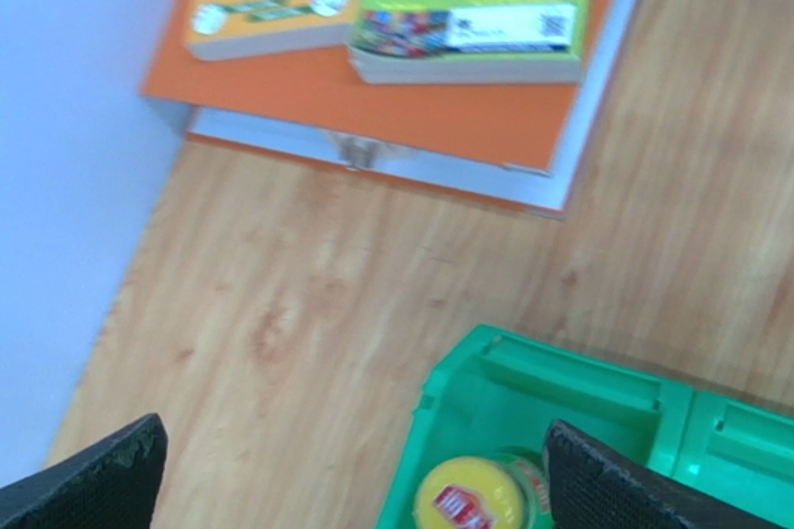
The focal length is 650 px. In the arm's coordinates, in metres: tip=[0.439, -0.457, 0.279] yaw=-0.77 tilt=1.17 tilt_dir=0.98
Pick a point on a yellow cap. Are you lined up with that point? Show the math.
Yellow cap: at (469, 501)
Where the gripper would land, going straight down: (435, 458)
Error right in the image: about 0.012 m
Error up in the image: about -0.014 m
Image right, in the arm's axes = (cos(yaw), sin(yaw)) = (cos(-0.77), sin(-0.77)) = (0.718, -0.696)
Image up, in the arm's axes = (-sin(yaw), cos(yaw)) = (0.696, 0.718)
Move = error right * image right + error up * image up = 0.012 * (0.718, -0.696) + (-0.014) * (0.696, 0.718) = (-0.001, -0.018) m
Goal = tip + move = (0.439, -0.457) + (-0.001, -0.018) = (0.438, -0.475) m
Length of the move = sqrt((-0.001)^2 + (-0.018)^2) = 0.018 m
Lined up (within 0.02 m)? 0.018 < 0.02, so yes
